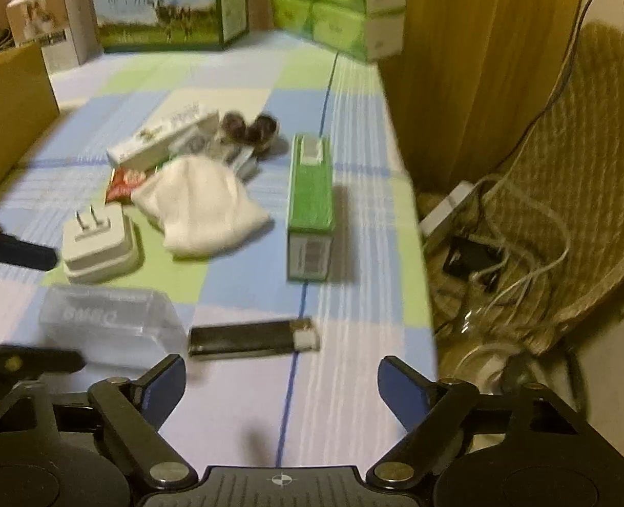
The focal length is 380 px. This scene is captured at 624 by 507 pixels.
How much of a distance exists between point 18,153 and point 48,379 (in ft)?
1.15

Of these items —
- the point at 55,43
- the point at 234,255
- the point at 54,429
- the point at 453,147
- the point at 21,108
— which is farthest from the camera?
the point at 453,147

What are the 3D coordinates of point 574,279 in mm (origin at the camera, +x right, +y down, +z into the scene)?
(462, 40, 557)

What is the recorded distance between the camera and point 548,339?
581mm

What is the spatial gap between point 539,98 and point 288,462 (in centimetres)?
92.7

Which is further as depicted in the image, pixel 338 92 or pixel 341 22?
pixel 341 22

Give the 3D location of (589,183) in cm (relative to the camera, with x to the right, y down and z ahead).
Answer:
(49.2, -12.8, 53.9)

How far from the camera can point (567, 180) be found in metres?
0.60

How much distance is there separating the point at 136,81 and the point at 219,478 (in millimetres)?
628

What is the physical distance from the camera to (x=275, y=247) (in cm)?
30.9

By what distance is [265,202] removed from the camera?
1.129 feet

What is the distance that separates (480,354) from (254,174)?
328 millimetres

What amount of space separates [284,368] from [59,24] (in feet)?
2.43

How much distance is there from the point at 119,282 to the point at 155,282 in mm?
32

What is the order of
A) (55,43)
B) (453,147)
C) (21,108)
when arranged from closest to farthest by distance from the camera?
1. (21,108)
2. (55,43)
3. (453,147)

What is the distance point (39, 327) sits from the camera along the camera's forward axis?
243 millimetres

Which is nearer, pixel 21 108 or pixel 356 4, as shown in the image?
pixel 21 108

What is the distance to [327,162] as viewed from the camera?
0.968 ft

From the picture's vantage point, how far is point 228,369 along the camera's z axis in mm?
237

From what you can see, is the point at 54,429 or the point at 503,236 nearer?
the point at 54,429

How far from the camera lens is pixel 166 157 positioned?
14.99 inches

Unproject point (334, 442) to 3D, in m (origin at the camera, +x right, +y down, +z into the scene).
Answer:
(0.015, 0.111, 0.208)

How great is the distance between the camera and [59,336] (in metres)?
0.20
